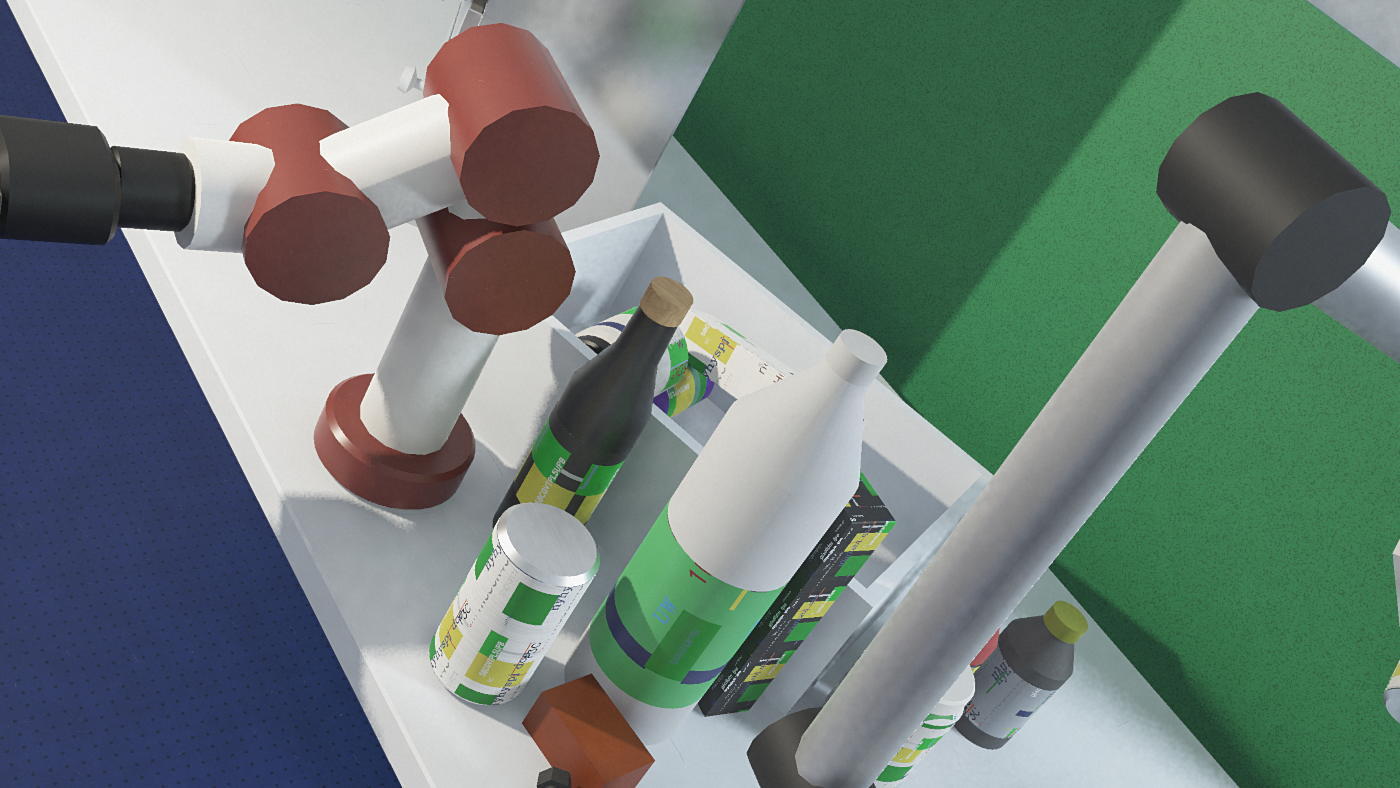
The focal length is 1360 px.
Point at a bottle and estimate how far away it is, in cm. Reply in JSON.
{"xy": [601, 411], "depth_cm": 88.9}
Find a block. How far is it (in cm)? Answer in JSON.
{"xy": [587, 736], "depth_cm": 82.6}
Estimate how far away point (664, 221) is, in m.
1.201
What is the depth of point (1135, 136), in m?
1.294
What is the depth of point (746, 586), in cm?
80.0
